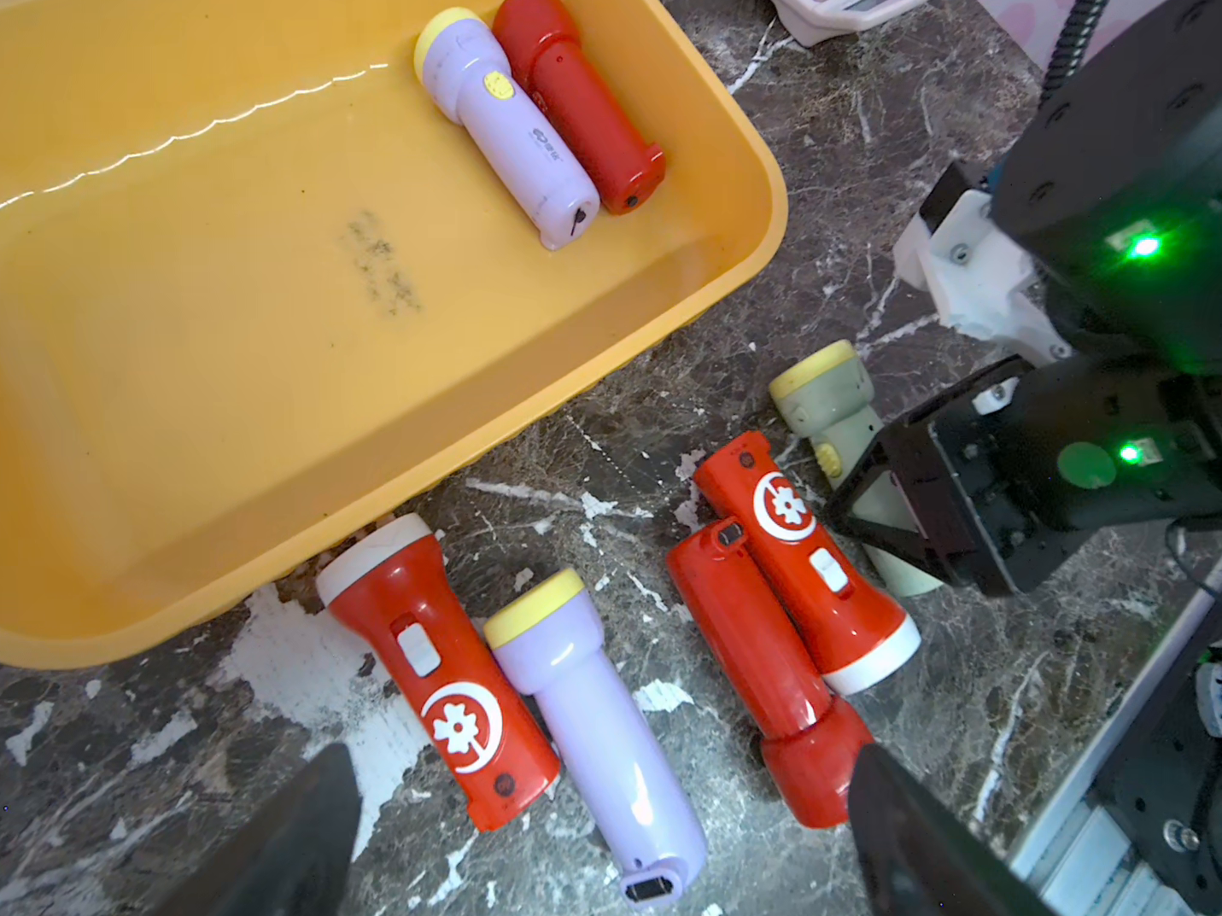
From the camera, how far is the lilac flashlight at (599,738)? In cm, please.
22.7 cm from the camera.

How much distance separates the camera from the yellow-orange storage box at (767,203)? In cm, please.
About 26.9 cm.

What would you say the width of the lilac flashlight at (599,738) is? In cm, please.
3.6 cm or so.

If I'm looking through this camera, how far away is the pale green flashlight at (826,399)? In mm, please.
Approximately 288 mm.

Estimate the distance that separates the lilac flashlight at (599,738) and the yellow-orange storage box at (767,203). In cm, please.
The distance is about 23.2 cm.

